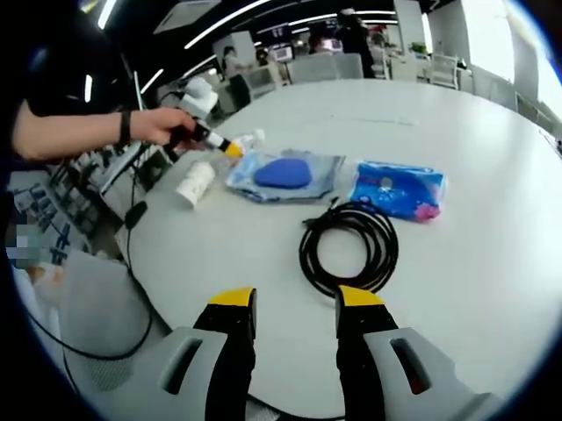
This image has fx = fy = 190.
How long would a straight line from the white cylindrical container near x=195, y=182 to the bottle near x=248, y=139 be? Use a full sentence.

A straight line from the white cylindrical container near x=195, y=182 to the bottle near x=248, y=139 would be 16.0 cm long.

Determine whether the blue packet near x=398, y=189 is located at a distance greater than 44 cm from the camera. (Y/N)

N

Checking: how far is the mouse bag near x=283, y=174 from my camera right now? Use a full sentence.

By my estimate, the mouse bag near x=283, y=174 is 31.6 cm from the camera.

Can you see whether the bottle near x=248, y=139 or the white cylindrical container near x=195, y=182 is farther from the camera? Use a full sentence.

Between the bottle near x=248, y=139 and the white cylindrical container near x=195, y=182, the one lying at greater depth is the bottle.

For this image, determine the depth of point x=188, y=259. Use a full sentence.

The distance between the lens and point x=188, y=259 is 25.7 cm.

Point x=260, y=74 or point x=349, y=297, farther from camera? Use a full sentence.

Of point x=260, y=74 and point x=349, y=297, the one with the larger depth is point x=260, y=74.

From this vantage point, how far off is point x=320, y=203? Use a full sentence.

From the viewpoint of this photo, point x=320, y=203 is 26.1 cm away.

